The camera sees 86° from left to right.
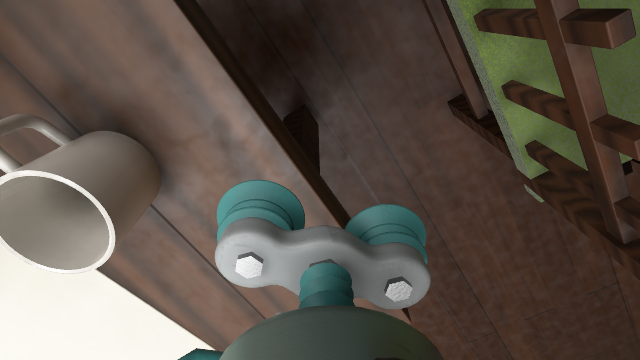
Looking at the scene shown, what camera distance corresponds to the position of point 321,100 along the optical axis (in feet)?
3.517

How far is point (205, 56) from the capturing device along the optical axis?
11.51 inches

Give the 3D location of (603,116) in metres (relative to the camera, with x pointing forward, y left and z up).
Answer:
(0.371, -0.303, 0.068)

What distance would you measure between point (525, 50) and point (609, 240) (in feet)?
0.973

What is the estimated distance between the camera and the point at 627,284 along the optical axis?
1.427 m

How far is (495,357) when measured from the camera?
5.307ft

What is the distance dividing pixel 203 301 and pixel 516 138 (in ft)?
1.818

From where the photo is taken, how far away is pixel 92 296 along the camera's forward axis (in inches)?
15.97

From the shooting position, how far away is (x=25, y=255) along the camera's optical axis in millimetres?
267

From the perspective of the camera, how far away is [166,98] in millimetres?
308

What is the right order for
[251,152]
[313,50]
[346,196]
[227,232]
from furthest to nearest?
1. [346,196]
2. [313,50]
3. [251,152]
4. [227,232]

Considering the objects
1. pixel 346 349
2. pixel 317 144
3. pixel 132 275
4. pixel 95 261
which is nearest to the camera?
pixel 346 349

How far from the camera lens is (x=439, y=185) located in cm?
121.0

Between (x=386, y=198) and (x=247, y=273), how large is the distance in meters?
1.154

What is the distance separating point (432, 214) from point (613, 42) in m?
1.023

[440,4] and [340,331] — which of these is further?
[440,4]

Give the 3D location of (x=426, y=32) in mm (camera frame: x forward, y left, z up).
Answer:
(990, -304, 422)

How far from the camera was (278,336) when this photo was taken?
6.1 centimetres

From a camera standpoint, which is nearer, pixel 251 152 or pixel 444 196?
pixel 251 152

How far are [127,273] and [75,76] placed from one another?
219 mm

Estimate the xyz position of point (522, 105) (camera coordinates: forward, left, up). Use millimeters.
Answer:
(515, -301, 111)

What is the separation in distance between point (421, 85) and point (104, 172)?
96.5 cm

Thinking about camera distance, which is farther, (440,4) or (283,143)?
(440,4)
